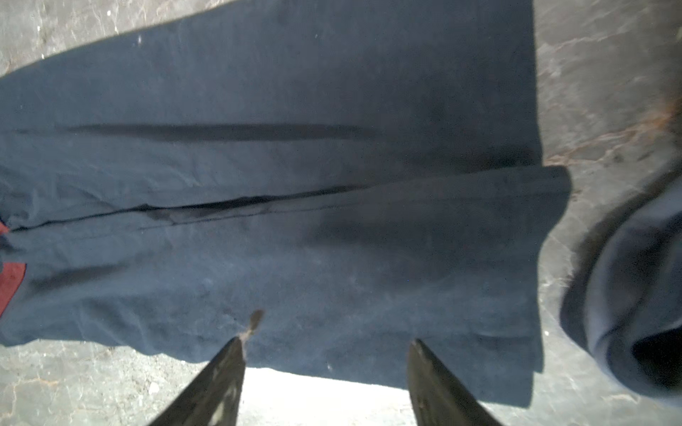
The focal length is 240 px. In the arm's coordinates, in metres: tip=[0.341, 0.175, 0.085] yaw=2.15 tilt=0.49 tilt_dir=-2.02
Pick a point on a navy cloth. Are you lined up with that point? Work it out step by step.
Navy cloth: at (295, 221)
Spot straight below the gripper: (350, 293)
Offset right in the picture: about -0.033 m
Offset up in the picture: about 0.043 m
Picture right, in the arm's axes = (cos(yaw), sin(yaw)) = (cos(2.15), sin(2.15)) = (-0.547, 0.837)
Picture up, in the arm's axes = (-sin(yaw), cos(yaw)) = (-0.837, -0.547)
Move = offset right * picture right + offset up * picture up = -0.033 * (-0.547, 0.837) + 0.043 * (-0.837, -0.547) = (-0.018, -0.051) m
Target = tip + move = (0.341, 0.175) + (-0.018, -0.051) = (0.323, 0.124) m
Length of the move = sqrt((-0.018)^2 + (-0.051)^2) = 0.054 m
Lined up (within 0.02 m)? 0.054 >= 0.02, so no
